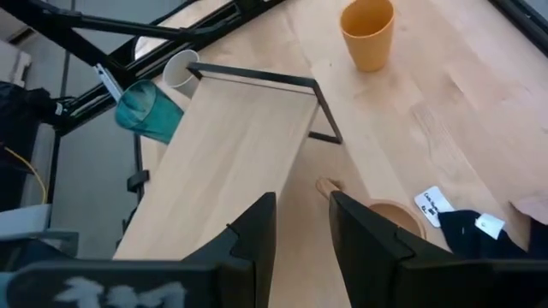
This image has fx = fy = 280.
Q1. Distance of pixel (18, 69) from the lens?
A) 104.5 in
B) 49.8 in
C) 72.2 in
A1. A) 104.5 in

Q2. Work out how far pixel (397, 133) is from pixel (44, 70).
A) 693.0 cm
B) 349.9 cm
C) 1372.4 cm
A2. B) 349.9 cm

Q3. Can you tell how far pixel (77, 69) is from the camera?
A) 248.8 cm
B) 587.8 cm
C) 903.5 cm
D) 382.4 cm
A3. A) 248.8 cm

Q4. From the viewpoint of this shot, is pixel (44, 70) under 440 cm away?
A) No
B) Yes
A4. B) Yes

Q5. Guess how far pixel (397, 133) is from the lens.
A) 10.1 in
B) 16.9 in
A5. B) 16.9 in

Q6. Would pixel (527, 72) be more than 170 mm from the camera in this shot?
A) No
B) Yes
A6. B) Yes

